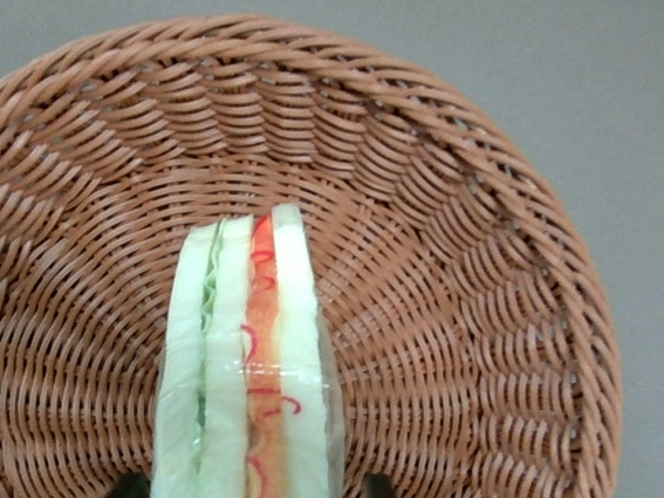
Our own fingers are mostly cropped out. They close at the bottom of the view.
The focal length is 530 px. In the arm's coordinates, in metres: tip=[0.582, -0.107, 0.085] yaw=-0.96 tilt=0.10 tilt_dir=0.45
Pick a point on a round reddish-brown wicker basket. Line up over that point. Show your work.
Round reddish-brown wicker basket: at (18, 244)
Where the gripper would land: (259, 494)
Gap right in the picture: about -0.103 m
Gap up in the picture: about 0.083 m
Picture right, in the arm's axes = (cos(yaw), sin(yaw)) = (cos(-0.96), sin(-0.96)) = (0.574, -0.819)
Picture up, in the arm's axes = (-sin(yaw), cos(yaw)) = (0.819, 0.574)
Move = gap right * picture right + gap up * picture up = -0.103 * (0.574, -0.819) + 0.083 * (0.819, 0.574) = (0.009, 0.132) m
Goal = tip + move = (0.582, -0.107) + (0.009, 0.132) = (0.591, 0.025) m
Distance to move = sqrt(0.009^2 + 0.132^2) = 0.132 m
Lined up to begin with (within 0.02 m)? 0.132 >= 0.02, so no
